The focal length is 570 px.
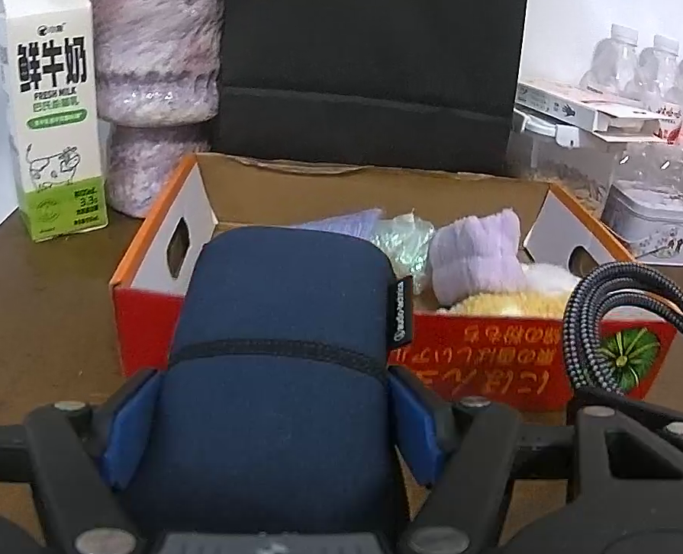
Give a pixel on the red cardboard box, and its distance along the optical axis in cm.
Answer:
[498,362], 30.3 cm

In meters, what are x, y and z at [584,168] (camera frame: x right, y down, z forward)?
(0.235, -0.100, 0.506)

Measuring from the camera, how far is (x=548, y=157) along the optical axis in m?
0.49

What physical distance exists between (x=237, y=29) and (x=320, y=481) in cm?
41.3

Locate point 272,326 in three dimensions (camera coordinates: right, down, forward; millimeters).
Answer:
(-18, 13, 148)

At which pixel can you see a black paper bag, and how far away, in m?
(372, 18), 0.438 m

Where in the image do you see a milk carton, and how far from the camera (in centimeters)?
(53, 127), 41.1 centimeters

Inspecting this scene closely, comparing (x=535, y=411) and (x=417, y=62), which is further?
(x=417, y=62)

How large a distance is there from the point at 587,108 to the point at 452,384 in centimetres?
29.5

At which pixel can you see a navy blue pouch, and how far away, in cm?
(284,341), 14.3 cm

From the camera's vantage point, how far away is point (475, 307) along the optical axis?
1.093 ft

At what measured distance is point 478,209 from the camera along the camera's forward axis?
1.651ft

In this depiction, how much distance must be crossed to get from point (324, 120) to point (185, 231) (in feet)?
0.52

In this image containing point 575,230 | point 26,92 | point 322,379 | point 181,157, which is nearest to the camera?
point 322,379

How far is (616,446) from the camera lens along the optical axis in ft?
0.30

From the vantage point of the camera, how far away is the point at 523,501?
26.6 cm

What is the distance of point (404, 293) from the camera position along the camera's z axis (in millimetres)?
179

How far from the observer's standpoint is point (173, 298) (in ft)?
0.89

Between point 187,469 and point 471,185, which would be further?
point 471,185

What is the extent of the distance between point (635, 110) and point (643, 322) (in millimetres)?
260

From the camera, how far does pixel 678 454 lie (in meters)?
0.08
